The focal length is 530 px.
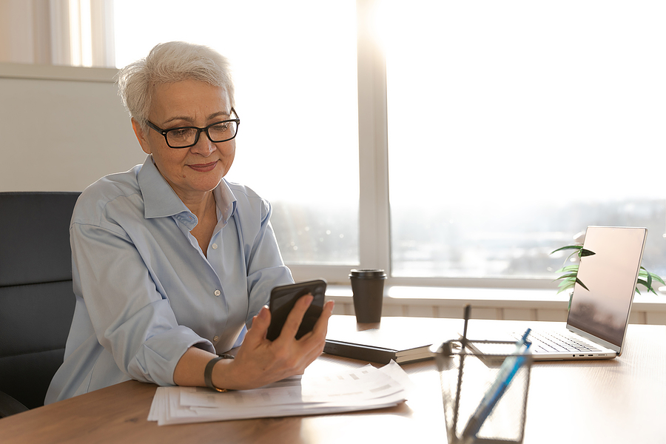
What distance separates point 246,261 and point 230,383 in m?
0.53

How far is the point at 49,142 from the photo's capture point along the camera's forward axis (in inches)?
76.5

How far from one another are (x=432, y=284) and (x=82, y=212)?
5.62 feet

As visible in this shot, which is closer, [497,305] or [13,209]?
[13,209]

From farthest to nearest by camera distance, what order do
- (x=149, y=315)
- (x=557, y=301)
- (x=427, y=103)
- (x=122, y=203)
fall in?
1. (x=427, y=103)
2. (x=557, y=301)
3. (x=122, y=203)
4. (x=149, y=315)

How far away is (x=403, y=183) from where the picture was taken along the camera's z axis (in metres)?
2.49

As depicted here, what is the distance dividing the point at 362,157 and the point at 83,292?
167cm

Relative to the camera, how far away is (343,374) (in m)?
0.89

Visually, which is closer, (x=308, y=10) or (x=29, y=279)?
(x=29, y=279)

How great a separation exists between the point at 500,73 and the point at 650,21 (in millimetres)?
596

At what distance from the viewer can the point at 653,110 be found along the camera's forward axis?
7.02 feet

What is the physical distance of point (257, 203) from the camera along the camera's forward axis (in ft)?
4.46

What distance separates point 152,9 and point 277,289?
8.03 ft

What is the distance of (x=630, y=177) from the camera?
2154 millimetres

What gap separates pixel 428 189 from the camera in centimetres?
245

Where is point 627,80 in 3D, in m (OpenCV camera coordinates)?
(1.21, -0.58, 2.17)

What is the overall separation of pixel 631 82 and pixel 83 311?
2178mm

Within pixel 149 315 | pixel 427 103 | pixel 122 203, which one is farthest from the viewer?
pixel 427 103

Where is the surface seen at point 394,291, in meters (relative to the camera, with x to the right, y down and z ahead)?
(0.27, 0.31, 2.35)

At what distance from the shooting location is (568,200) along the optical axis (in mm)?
2242

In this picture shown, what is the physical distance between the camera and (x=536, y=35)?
2281 mm

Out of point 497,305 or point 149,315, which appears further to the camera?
point 497,305

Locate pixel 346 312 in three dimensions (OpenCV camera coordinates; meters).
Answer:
(0.06, 0.40, 2.32)
